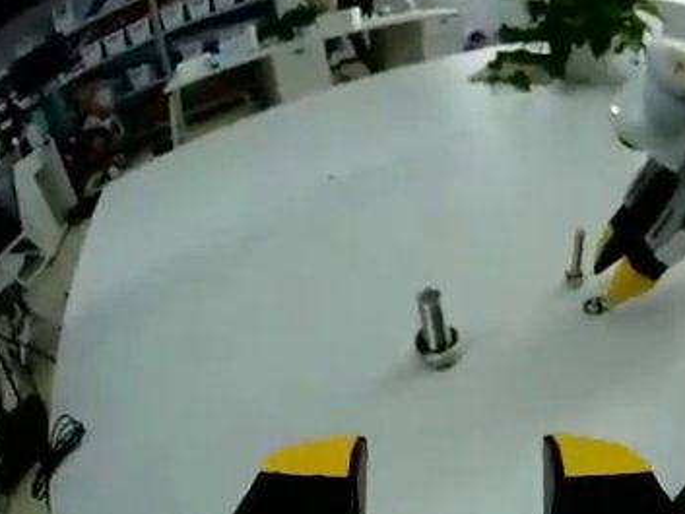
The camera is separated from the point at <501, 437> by 0.248 m.
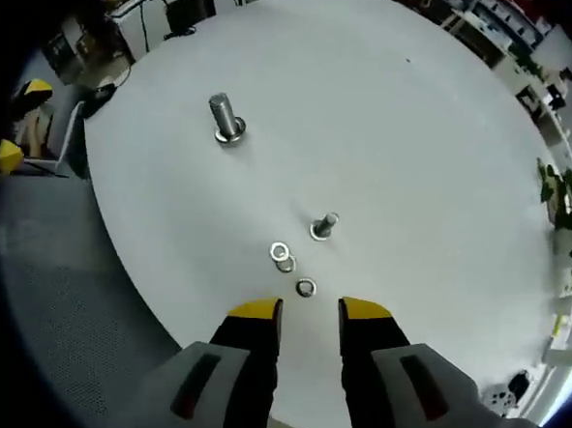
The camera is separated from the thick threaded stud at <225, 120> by 0.183 m.
